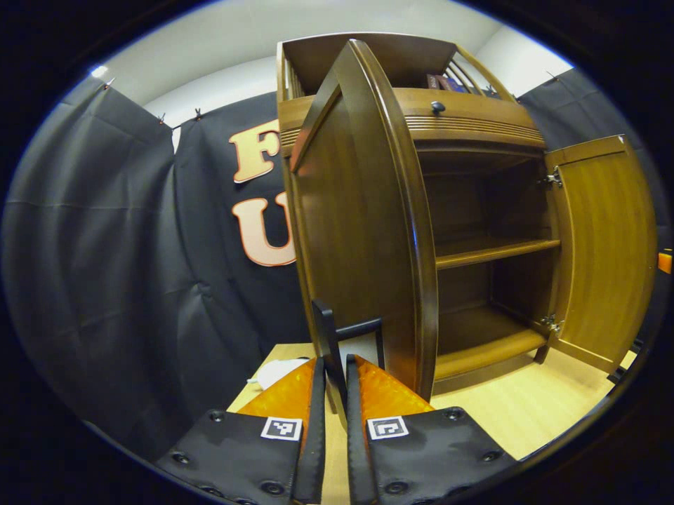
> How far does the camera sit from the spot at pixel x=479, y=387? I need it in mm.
354 millimetres
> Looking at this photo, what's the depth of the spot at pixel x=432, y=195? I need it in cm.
64.4 centimetres
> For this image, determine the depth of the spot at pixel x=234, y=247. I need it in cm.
89.7 centimetres
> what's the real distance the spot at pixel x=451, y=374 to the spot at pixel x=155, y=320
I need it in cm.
94.7 centimetres
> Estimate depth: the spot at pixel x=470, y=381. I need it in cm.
38.9 centimetres
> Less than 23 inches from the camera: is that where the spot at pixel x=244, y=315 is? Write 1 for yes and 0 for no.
0
